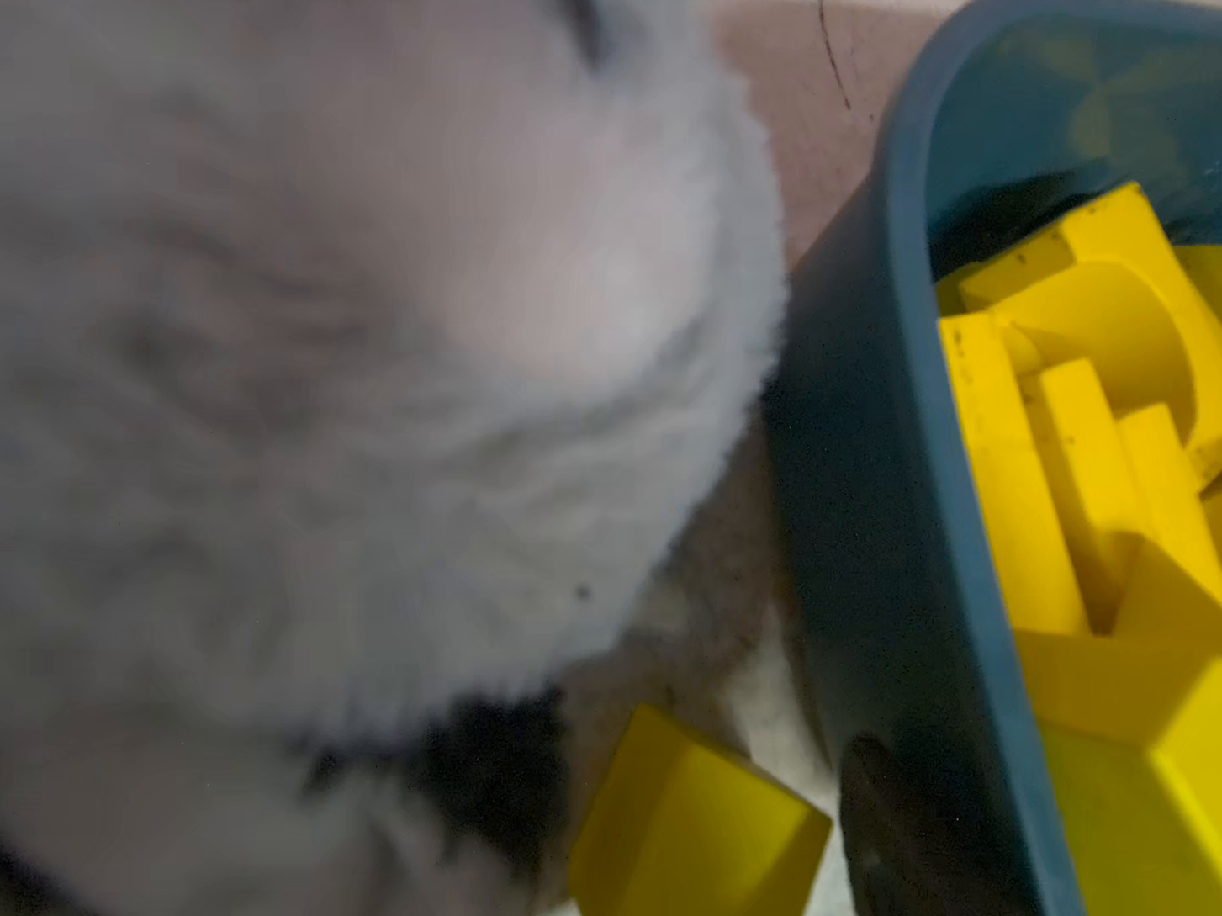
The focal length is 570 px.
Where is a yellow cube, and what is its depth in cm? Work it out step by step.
Pixel: (697, 850)
Opposite edges: (588, 817), (802, 912)
Size in pixels = √((802 − 588)² + (912 − 817)²) = 234 px
Actual size ≈ 3.8 cm
Distance = focal length × actual size / size in pixels = 570 × 3.8 / 234 = 9.3 cm
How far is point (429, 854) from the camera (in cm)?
6.7
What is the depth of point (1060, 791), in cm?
6.8
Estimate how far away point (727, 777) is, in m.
0.09
